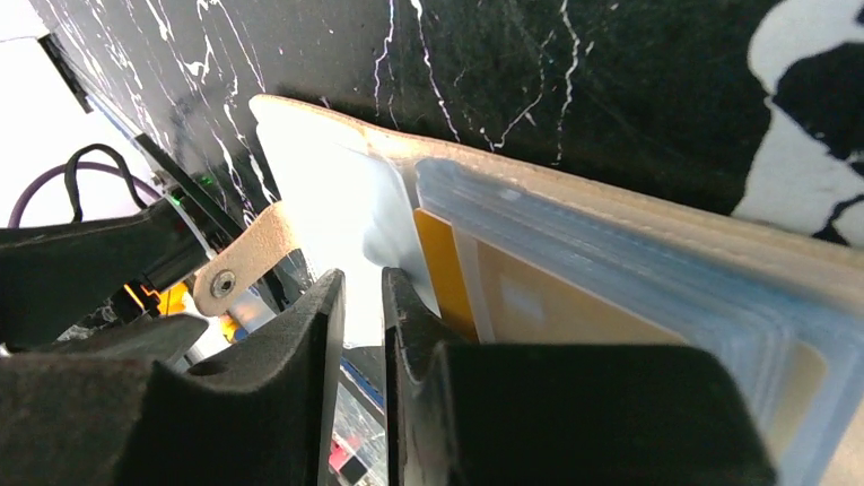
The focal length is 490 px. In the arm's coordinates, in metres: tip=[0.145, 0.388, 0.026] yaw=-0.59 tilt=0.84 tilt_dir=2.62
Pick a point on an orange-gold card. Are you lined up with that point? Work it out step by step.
Orange-gold card: at (442, 265)
Going straight down, the gripper lands at: (390, 254)
Offset right in the picture ≈ 0.029 m
Offset up in the picture ≈ 0.041 m (as if seen from straight overhead; perspective puts the point's pixel below the landing spot)
Picture right, in the arm's axes = (cos(yaw), sin(yaw)) = (cos(-0.59), sin(-0.59)) = (0.831, -0.556)
Picture up, in the arm's axes = (-sin(yaw), cos(yaw)) = (0.556, 0.831)
Move = offset right · picture right + offset up · picture up = 0.029 · (0.831, -0.556) + 0.041 · (0.556, 0.831) = (0.047, 0.018) m
New position = tip + move = (0.145, 0.388) + (0.047, 0.018) = (0.192, 0.406) m
Length of the move = √(0.047² + 0.018²) = 0.050 m
Lined up (within 0.02 m)? 0.050 ≥ 0.02, so no
